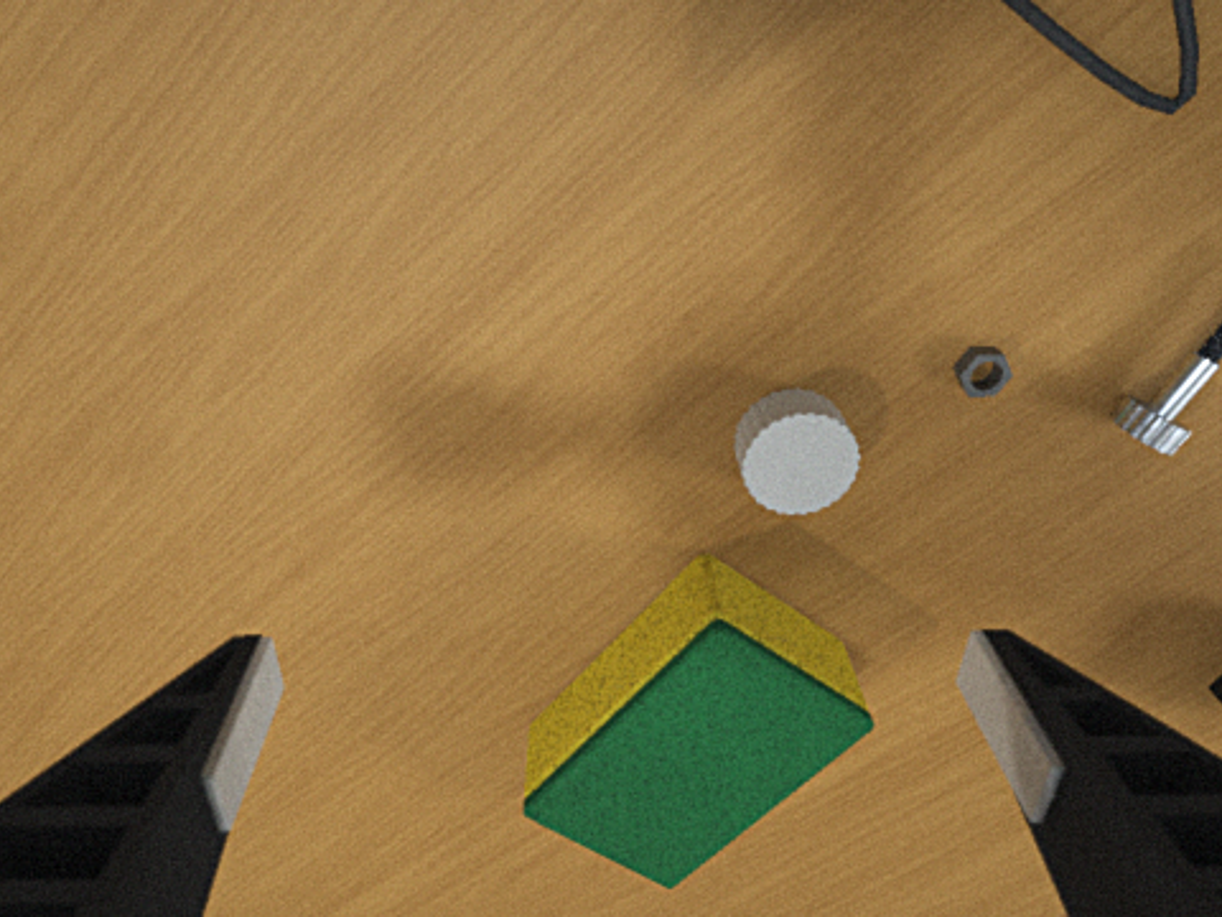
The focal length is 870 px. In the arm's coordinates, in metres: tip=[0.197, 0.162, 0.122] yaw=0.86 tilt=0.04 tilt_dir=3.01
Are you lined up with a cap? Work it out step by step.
Cap: at (795, 452)
Going straight down, the gripper lands at: (605, 353)
Offset right in the picture ~ 0.054 m
Offset up in the picture ~ -0.023 m
Picture right, in the arm's axes = (cos(yaw), sin(yaw)) = (cos(0.86), sin(0.86)) = (0.652, 0.758)
Picture up, in the arm's axes = (-sin(yaw), cos(yaw)) = (-0.758, 0.652)
Move = offset right * picture right + offset up * picture up = 0.054 * (0.652, 0.758) + (-0.023) * (-0.758, 0.652) = (0.053, 0.026) m
Target = tip + move = (0.197, 0.162) + (0.053, 0.026) = (0.250, 0.188) m
Distance to move = sqrt(0.053**2 + 0.026**2) = 0.059 m
Lined up (within 0.02 m)? 0.059 >= 0.02, so no
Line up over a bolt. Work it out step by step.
Bolt: at (1195, 370)
Going straight down, the gripper lands at: (605, 353)
Offset right in the picture ~ 0.162 m
Offset up in the picture ~ 0.001 m
Picture right, in the arm's axes = (cos(yaw), sin(yaw)) = (cos(0.86), sin(0.86)) = (0.652, 0.758)
Picture up, in the arm's axes = (-sin(yaw), cos(yaw)) = (-0.758, 0.652)
Move = offset right * picture right + offset up * picture up = 0.162 * (0.652, 0.758) + 0.001 * (-0.758, 0.652) = (0.105, 0.123) m
Target = tip + move = (0.197, 0.162) + (0.105, 0.123) = (0.302, 0.285) m
Distance to move = sqrt(0.105**2 + 0.123**2) = 0.162 m
Lined up already (within 0.02 m)? 0.162 >= 0.02, so no
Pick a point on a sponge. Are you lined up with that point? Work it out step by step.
Sponge: at (691, 724)
Going straight down, the gripper lands at: (605, 353)
Offset right in the picture ~ 0.027 m
Offset up in the picture ~ -0.106 m
Picture right, in the arm's axes = (cos(yaw), sin(yaw)) = (cos(0.86), sin(0.86)) = (0.652, 0.758)
Picture up, in the arm's axes = (-sin(yaw), cos(yaw)) = (-0.758, 0.652)
Move = offset right * picture right + offset up * picture up = 0.027 * (0.652, 0.758) + (-0.106) * (-0.758, 0.652) = (0.098, -0.049) m
Target = tip + move = (0.197, 0.162) + (0.098, -0.049) = (0.295, 0.113) m
Distance to move = sqrt(0.098**2 + (-0.049)**2) = 0.110 m
Lined up (within 0.02 m)? 0.110 >= 0.02, so no
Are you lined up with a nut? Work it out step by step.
Nut: at (986, 383)
Going straight down, the gripper lands at: (605, 353)
Offset right in the picture ~ 0.111 m
Offset up in the picture ~ -0.008 m
Picture right, in the arm's axes = (cos(yaw), sin(yaw)) = (cos(0.86), sin(0.86)) = (0.652, 0.758)
Picture up, in the arm's axes = (-sin(yaw), cos(yaw)) = (-0.758, 0.652)
Move = offset right * picture right + offset up * picture up = 0.111 * (0.652, 0.758) + (-0.008) * (-0.758, 0.652) = (0.078, 0.079) m
Target = tip + move = (0.197, 0.162) + (0.078, 0.079) = (0.275, 0.241) m
Distance to move = sqrt(0.078**2 + 0.079**2) = 0.111 m
Lined up (within 0.02 m)? 0.111 >= 0.02, so no
